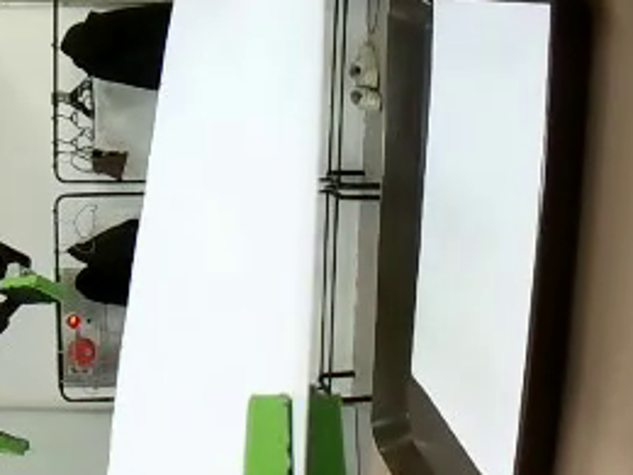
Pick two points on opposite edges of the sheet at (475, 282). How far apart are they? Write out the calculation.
Actual span ≈ 29.7 cm
Opposite edges: (465, 451), (494, 4)
Span in pixels = √((494 - 465)² + (451 - 4)²) = 448 px
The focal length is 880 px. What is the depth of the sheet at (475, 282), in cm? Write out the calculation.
Distance from the camera = focal length · actual span / span in pixels = 880 · 29.7 / 448 = 58.3 cm
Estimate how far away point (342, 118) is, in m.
4.369
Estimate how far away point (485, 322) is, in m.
0.541
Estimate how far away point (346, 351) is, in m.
4.477
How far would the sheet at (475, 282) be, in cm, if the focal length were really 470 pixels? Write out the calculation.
Distance from the camera = focal length · actual span / span in pixels = 470 · 29.7 / 448 = 31.2 cm
